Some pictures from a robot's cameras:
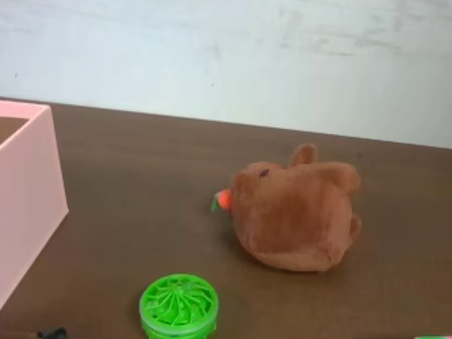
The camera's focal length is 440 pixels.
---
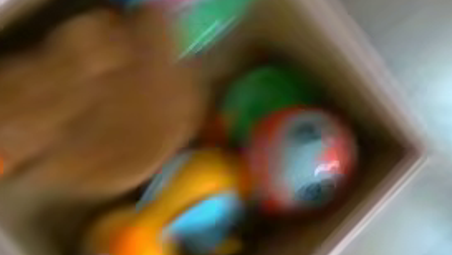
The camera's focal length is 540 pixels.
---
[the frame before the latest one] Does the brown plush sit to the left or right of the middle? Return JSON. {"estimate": "right"}
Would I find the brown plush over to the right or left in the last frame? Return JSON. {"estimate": "left"}
